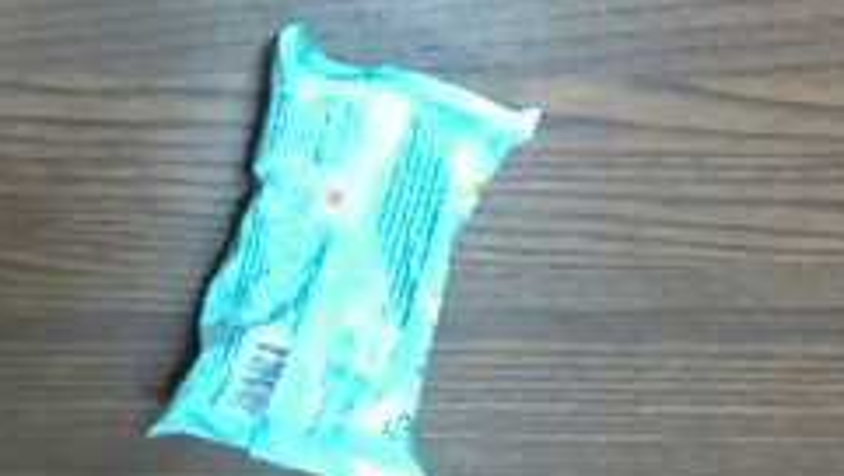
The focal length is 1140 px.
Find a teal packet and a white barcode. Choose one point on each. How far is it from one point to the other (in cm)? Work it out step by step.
Teal packet: at (383, 145), depth ≈ 32.7 cm
White barcode: at (264, 365), depth ≈ 32.9 cm
Difference across the image ≈ 7.2 cm
Depth difference = 32.9 - 32.7 = 0.2 cm
Total distance = √(difference across the image² + depth difference²) = √(7.2² + 0.2²) = 7.2 cm
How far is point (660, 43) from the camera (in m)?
0.359
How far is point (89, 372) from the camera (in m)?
0.352
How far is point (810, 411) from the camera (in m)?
0.369
